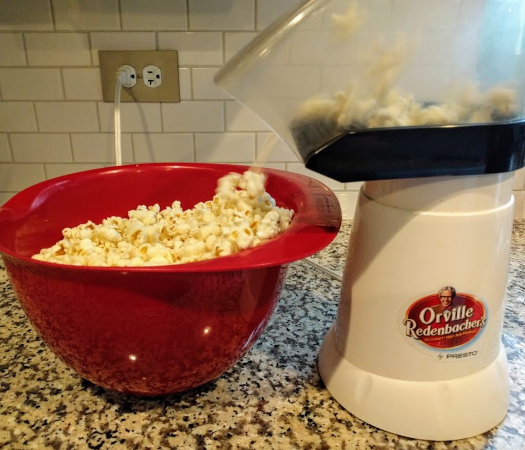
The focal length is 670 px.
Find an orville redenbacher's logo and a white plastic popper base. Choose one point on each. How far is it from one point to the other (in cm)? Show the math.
Orville redenbacher's logo: at (444, 318), depth ≈ 60.4 cm
White plastic popper base: at (408, 312), depth ≈ 60.7 cm
Difference in the image plane ≈ 3.2 cm
Depth difference = 60.7 − 60.4 = 0.3 cm
Distance = √(difference in the image plane² + depth difference²) = √(3.2² + 0.3²) = 3.2 cm
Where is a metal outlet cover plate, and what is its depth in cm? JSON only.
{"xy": [139, 64], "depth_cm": 95.3}
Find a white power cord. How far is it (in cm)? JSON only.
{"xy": [121, 82], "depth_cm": 95.2}
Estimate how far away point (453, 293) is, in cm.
60.1
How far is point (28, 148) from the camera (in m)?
1.007
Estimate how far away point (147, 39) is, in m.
0.947
